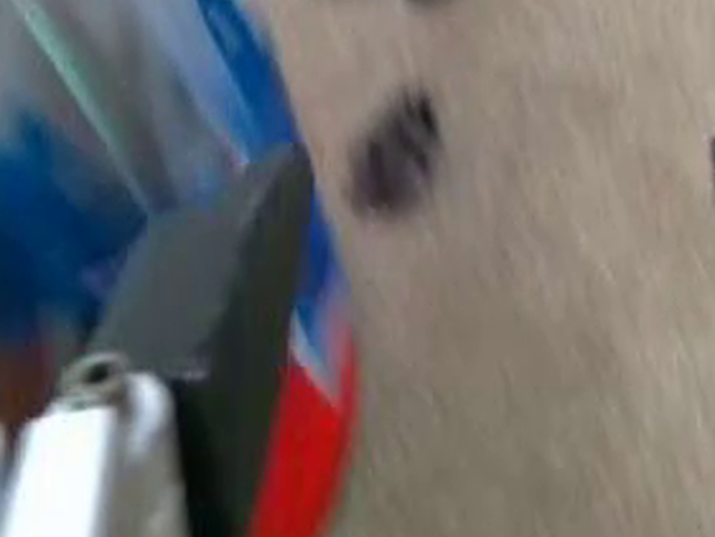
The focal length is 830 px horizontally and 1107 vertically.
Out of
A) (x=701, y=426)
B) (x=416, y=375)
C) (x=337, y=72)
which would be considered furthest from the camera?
(x=337, y=72)

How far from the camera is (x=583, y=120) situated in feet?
1.33

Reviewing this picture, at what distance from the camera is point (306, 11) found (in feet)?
1.70

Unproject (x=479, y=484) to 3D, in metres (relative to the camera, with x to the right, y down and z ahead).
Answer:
(0.054, 0.072, 0.371)

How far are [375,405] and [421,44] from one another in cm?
15.9

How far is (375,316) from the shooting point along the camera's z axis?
1.394ft

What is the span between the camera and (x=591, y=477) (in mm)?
348

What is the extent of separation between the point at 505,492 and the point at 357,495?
0.238 ft

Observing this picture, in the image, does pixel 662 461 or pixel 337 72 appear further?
pixel 337 72

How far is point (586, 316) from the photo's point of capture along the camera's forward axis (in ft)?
1.22

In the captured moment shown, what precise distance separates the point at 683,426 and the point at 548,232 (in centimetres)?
9.5

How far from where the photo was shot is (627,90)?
1.308 ft

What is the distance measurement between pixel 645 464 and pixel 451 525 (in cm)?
8.7

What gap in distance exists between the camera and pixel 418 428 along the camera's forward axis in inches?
15.49

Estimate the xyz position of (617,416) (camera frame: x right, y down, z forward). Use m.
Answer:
(0.111, 0.047, 0.352)

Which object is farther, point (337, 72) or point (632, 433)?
point (337, 72)

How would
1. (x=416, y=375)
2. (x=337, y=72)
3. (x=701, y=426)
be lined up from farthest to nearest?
1. (x=337, y=72)
2. (x=416, y=375)
3. (x=701, y=426)

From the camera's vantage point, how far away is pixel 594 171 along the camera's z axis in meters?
0.39

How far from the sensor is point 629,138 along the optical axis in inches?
15.36

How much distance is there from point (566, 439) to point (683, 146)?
118 millimetres

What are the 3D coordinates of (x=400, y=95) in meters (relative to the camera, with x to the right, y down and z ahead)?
(0.024, -0.073, 0.461)

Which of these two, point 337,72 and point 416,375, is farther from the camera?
point 337,72

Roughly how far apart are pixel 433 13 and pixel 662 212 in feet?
0.54
